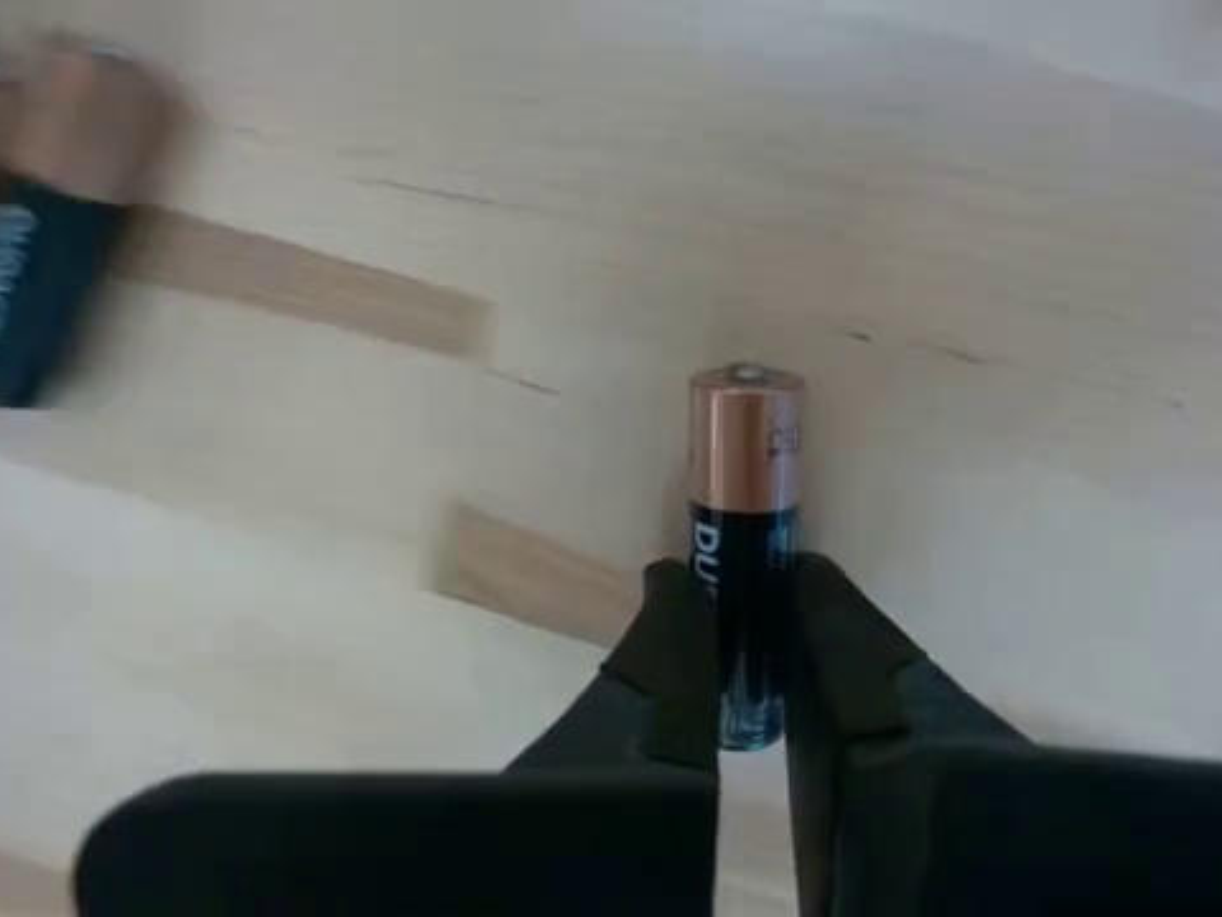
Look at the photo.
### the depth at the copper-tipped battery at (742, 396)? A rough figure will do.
9 cm

